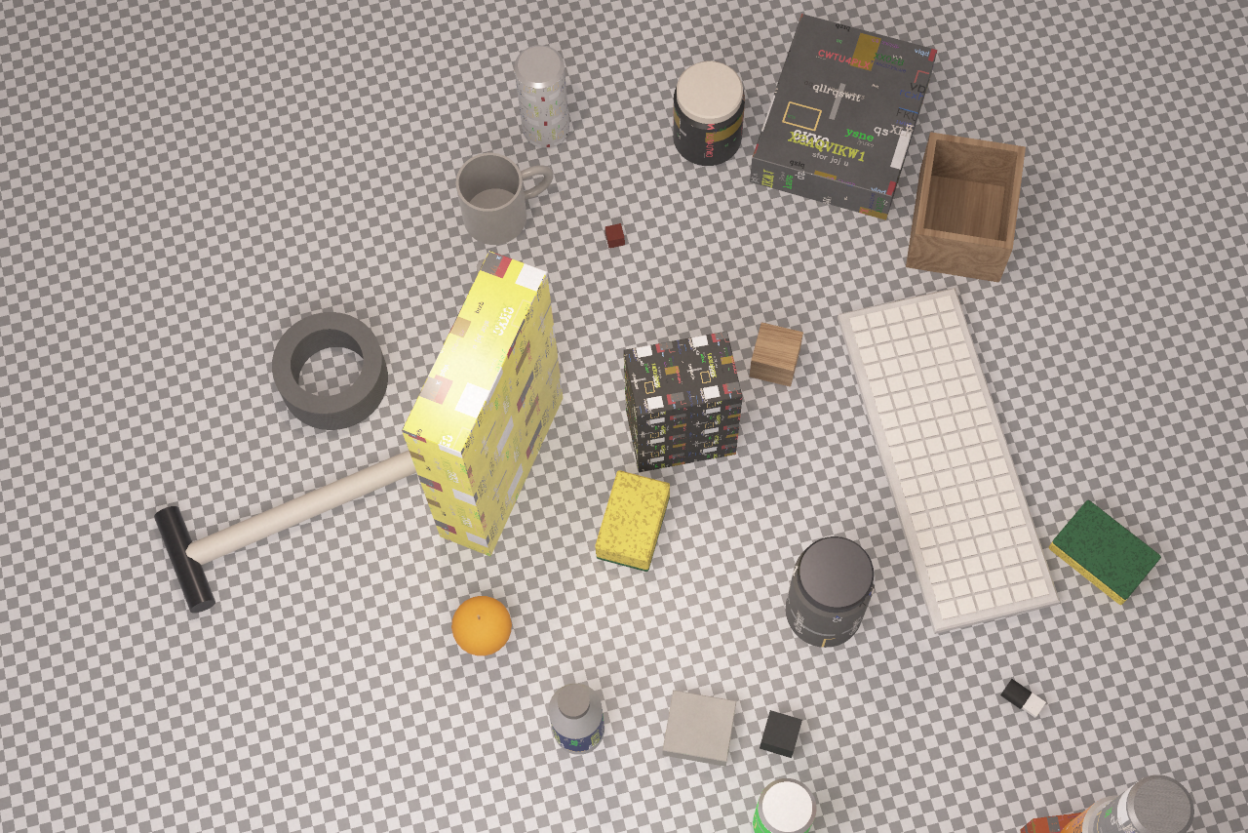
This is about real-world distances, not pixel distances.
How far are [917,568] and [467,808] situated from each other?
509 mm

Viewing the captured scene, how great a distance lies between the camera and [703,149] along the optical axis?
2.022m

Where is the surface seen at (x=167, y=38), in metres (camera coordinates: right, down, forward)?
(-0.525, -0.435, 2.134)

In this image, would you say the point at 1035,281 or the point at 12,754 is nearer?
the point at 12,754

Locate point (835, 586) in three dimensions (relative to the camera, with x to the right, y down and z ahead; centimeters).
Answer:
(19.8, 16.0, 174.2)

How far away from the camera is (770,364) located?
1.925m

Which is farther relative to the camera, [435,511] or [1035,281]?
[1035,281]

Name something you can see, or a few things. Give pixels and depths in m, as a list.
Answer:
- block [614,235]: 2.013 m
- bottle [576,718]: 1.719 m

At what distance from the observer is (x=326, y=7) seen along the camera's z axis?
7.041 ft

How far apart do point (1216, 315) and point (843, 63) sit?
48.5cm

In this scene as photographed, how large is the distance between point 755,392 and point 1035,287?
1.078 feet

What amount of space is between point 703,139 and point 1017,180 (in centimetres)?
33.6

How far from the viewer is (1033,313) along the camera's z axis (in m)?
1.991

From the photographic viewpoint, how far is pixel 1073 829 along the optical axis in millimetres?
1646

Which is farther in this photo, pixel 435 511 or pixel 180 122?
pixel 180 122

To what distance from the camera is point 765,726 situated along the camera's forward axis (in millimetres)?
1801

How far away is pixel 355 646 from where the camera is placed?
6.137 feet

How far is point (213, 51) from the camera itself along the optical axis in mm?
2127
